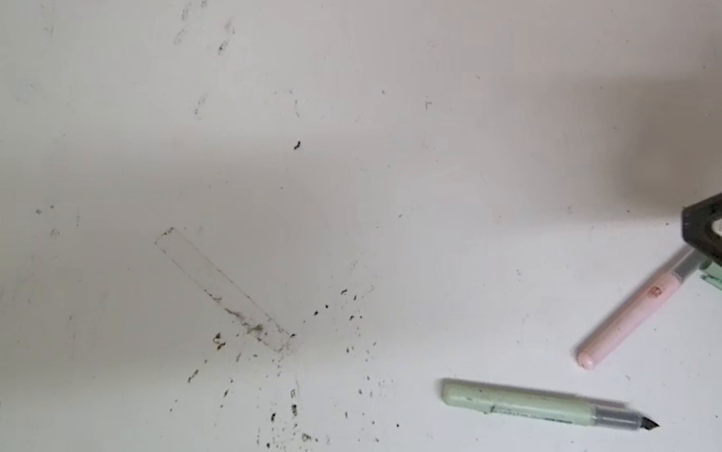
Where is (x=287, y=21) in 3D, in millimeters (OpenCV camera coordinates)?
(-44, -119, 347)

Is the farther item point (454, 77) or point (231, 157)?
point (454, 77)

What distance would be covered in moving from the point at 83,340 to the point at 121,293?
26mm

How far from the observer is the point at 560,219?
329mm

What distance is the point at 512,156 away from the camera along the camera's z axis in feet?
1.108

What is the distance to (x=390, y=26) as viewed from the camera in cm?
35.6

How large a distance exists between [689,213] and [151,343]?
26.4cm

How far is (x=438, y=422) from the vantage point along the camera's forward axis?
11.19 inches

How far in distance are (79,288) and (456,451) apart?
204 millimetres

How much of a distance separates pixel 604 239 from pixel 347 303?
16.4 centimetres

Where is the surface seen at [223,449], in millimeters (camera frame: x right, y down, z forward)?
(-64, 99, 270)

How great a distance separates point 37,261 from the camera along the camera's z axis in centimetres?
28.6

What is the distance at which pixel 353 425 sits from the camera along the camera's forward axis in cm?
27.9

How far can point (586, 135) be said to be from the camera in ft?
1.147

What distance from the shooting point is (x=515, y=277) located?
314 mm

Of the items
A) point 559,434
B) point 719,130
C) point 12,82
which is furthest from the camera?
point 719,130

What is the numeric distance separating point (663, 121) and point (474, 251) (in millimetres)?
170

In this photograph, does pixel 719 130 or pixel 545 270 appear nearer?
pixel 545 270

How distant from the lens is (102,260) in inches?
11.40

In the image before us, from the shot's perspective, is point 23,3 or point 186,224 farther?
point 23,3

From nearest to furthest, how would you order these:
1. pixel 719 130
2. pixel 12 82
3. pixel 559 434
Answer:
pixel 559 434, pixel 12 82, pixel 719 130

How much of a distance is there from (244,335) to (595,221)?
0.217 m

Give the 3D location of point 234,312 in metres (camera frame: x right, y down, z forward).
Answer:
(-0.063, 0.041, 0.289)
